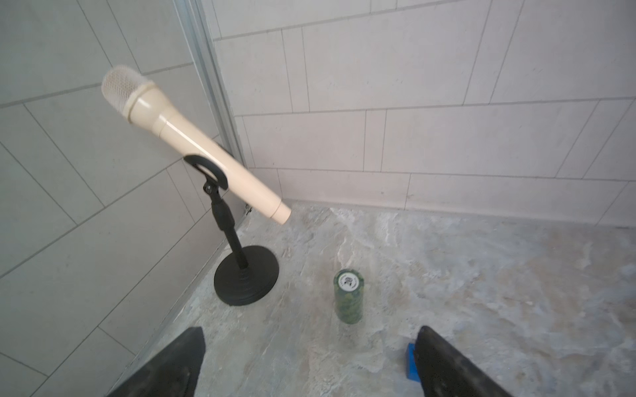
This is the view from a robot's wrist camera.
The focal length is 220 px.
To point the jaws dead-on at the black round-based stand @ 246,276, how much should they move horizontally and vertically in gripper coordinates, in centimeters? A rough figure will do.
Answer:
Move the gripper 11 centimeters left and 18 centimeters down.
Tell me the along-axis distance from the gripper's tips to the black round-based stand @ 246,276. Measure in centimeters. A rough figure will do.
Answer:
22 centimeters in the pointing direction.
